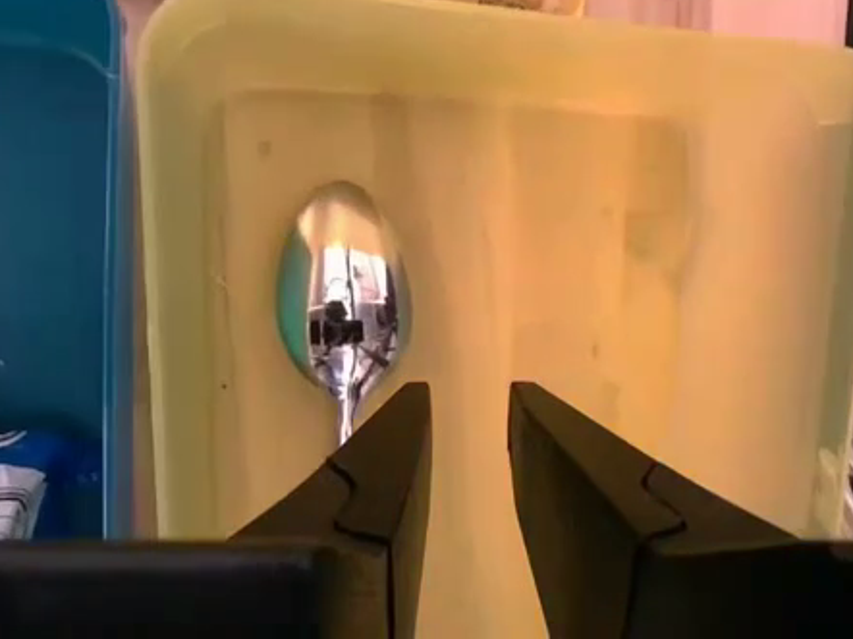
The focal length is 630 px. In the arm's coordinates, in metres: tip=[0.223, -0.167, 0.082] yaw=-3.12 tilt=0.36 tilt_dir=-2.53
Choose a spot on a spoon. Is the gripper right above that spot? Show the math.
Spoon: pixel (344, 311)
Spot straight below the gripper: (376, 327)
Error right in the picture ≈ -0.009 m
Error up in the picture ≈ 0.005 m
Picture right, in the arm's axes = (cos(yaw), sin(yaw)) = (cos(-3.12), sin(-3.12)) = (-1.000, -0.022)
Picture up, in the arm's axes = (-sin(yaw), cos(yaw)) = (0.022, -1.000)
Move = error right · picture right + error up · picture up = -0.009 · (-1.000, -0.022) + 0.005 · (0.022, -1.000) = (0.009, -0.005) m
New position = tip + move = (0.223, -0.167) + (0.009, -0.005) = (0.232, -0.172) m
Distance to move = √(0.009² + (-0.005)²) = 0.010 m
Lined up (within 0.02 m)? 0.010 < 0.02, so yes
